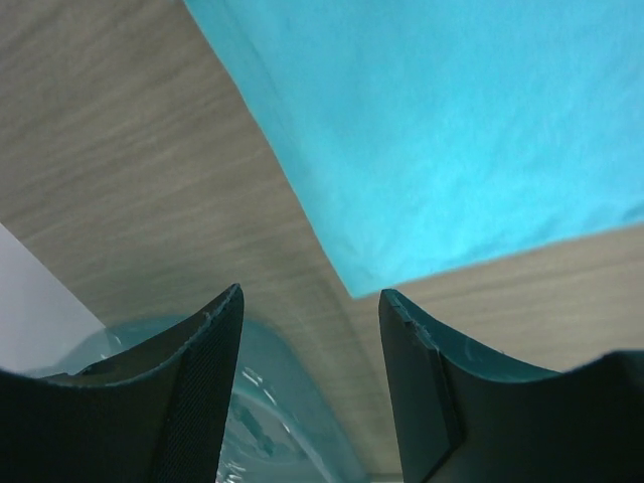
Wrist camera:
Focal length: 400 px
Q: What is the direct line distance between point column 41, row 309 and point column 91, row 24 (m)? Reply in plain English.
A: Around 0.234 meters.
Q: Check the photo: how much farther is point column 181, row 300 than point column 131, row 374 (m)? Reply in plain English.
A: By about 0.234 meters.
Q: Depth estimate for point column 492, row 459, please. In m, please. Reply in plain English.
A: 0.062 meters.
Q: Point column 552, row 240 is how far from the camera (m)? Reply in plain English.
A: That's 0.212 meters.
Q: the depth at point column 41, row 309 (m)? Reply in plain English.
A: Roughly 0.317 meters from the viewpoint.
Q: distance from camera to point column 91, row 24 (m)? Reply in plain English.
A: Around 0.191 meters.
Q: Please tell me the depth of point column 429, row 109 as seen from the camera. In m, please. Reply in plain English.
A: Depth: 0.184 meters.
